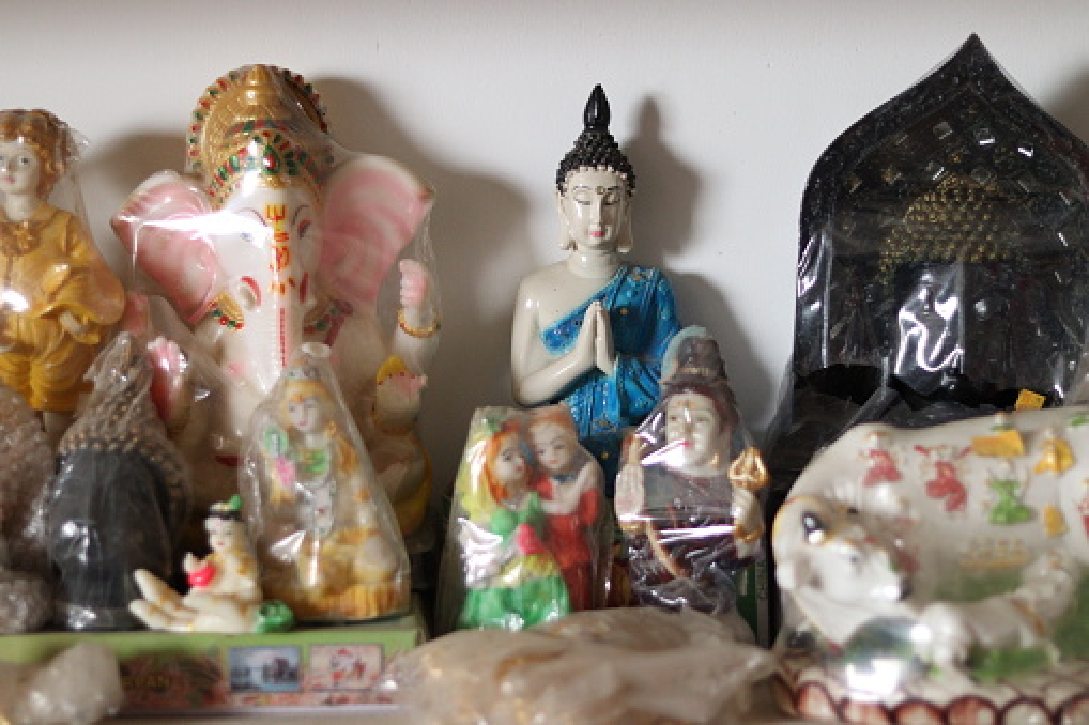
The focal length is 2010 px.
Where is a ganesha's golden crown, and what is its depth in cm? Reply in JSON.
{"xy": [259, 133], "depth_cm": 99.5}
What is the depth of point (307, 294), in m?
1.008
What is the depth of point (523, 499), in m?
0.948
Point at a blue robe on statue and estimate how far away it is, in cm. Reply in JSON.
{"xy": [634, 360], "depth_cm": 103.3}
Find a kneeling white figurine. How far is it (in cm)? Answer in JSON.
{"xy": [215, 587], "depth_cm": 91.5}
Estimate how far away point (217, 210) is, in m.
1.012
